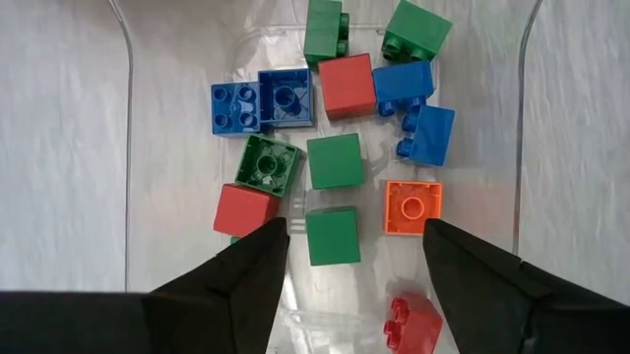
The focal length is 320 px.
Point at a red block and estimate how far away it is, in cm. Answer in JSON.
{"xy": [346, 78], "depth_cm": 18.7}
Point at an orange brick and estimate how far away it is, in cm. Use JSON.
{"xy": [411, 196], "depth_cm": 19.3}
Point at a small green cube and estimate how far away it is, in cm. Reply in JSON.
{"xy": [331, 222], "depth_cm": 19.0}
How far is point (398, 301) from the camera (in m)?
0.206
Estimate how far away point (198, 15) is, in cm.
22.7
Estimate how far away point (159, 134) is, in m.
0.230
